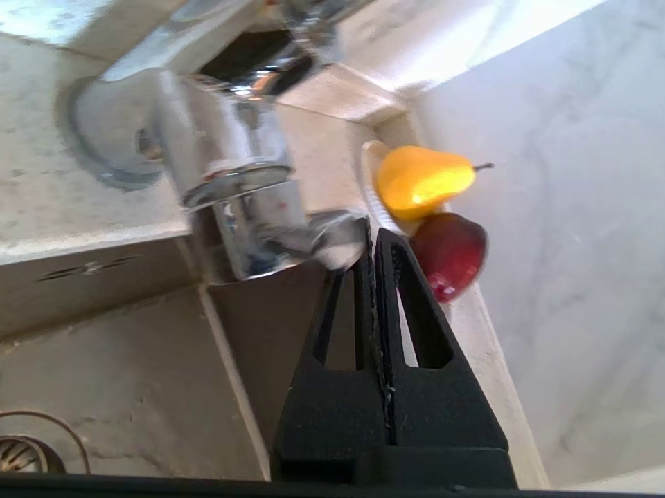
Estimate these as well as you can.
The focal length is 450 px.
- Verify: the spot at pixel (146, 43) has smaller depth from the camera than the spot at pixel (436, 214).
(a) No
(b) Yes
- b
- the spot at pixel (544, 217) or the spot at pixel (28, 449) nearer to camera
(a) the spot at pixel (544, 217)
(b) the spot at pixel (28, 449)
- b
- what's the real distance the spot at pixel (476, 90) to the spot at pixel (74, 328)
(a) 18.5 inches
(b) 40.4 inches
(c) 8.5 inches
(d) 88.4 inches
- a
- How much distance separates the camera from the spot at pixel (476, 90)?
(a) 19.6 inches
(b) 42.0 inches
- a
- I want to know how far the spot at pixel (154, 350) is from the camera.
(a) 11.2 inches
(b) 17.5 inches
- b
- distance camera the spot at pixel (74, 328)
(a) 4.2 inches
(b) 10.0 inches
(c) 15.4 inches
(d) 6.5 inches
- c
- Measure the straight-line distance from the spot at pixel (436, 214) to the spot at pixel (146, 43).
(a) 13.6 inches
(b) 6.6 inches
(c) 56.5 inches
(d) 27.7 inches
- a
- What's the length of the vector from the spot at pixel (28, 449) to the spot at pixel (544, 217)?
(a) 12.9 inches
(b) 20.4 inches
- b
